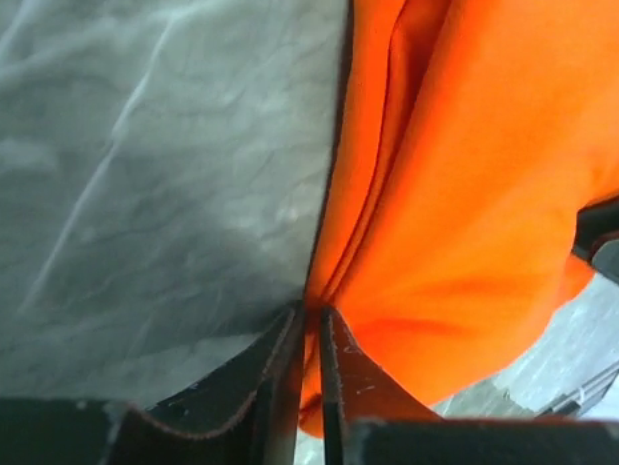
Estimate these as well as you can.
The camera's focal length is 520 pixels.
Let me know the depth of point (x=570, y=85). Tell me briefly.
I'd say 14.4 centimeters.

How much more remote from the camera is point (x=304, y=425) than point (x=224, y=279)? Tell me briefly.
It's 4.1 centimeters deeper.

Which one is more in the foreground, point (x=521, y=197) or point (x=120, y=329)? Tell me briefly.
Should be point (x=120, y=329).

what depth is point (x=204, y=111) at
Tell me briefly.
The camera is 10.1 centimeters from point (x=204, y=111).

distance from point (x=304, y=425) to point (x=521, y=197)? Tell me briefly.
9.9 centimeters

please estimate depth for point (x=193, y=245)
Tell me briefly.
Roughly 11.5 centimeters from the viewpoint.

